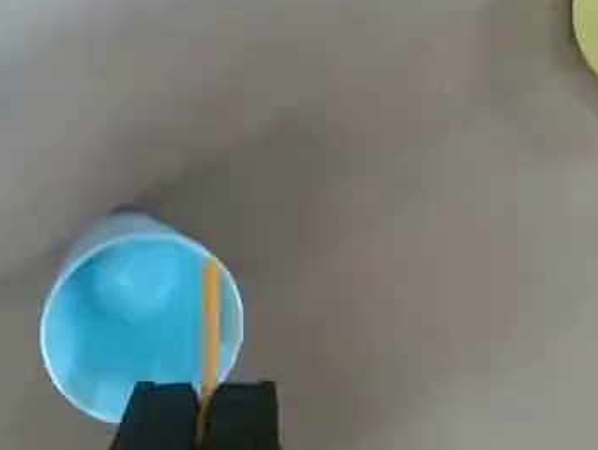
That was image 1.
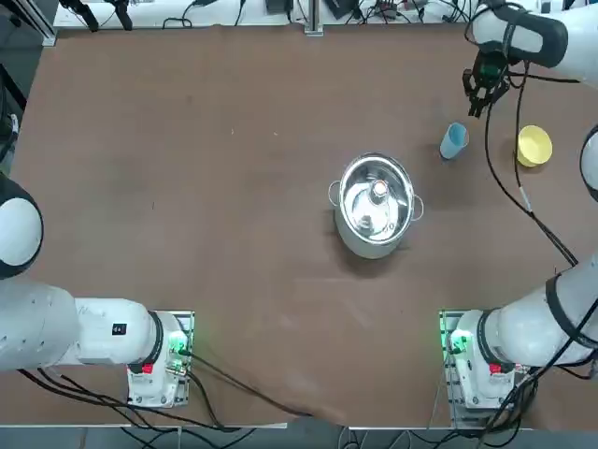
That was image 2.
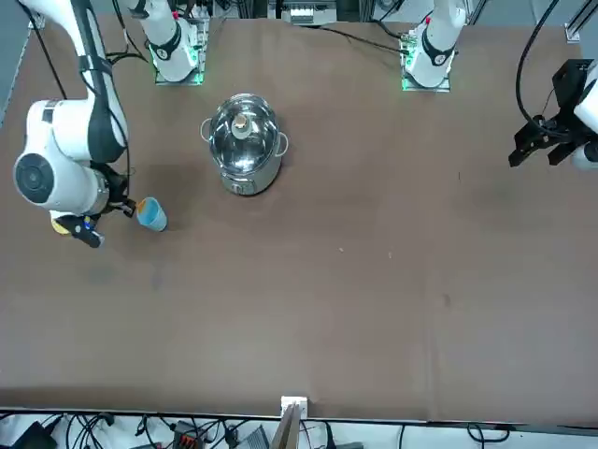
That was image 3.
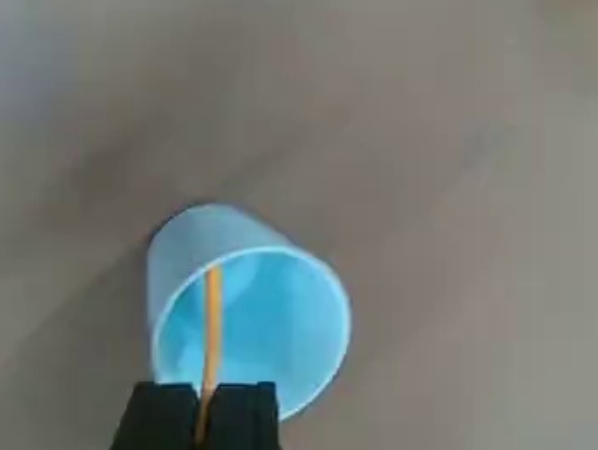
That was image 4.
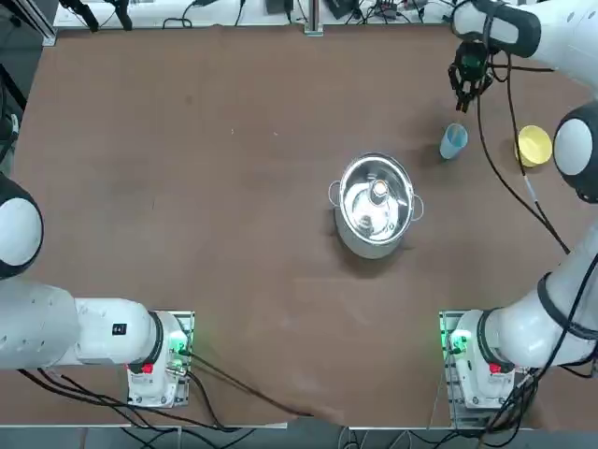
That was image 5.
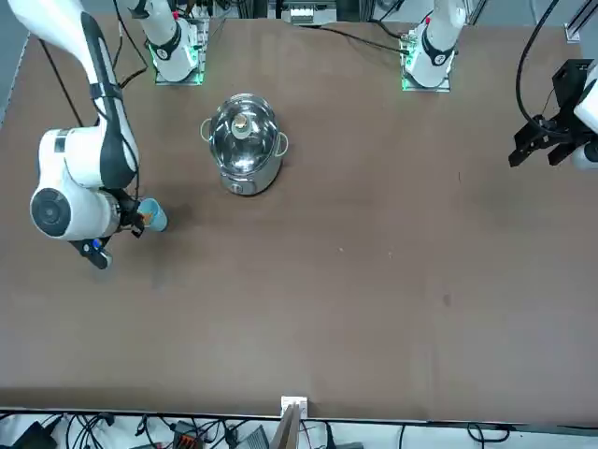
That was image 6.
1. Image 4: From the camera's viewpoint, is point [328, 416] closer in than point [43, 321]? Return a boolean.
false
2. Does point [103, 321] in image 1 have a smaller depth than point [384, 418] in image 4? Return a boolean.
true
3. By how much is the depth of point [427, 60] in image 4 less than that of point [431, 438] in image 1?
92 mm
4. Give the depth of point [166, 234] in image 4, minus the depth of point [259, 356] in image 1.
-71 mm
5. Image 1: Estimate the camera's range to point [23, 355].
323 mm
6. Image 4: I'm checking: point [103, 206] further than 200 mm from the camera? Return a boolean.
true
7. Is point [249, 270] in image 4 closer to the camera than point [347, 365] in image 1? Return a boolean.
true
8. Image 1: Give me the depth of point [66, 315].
289 mm
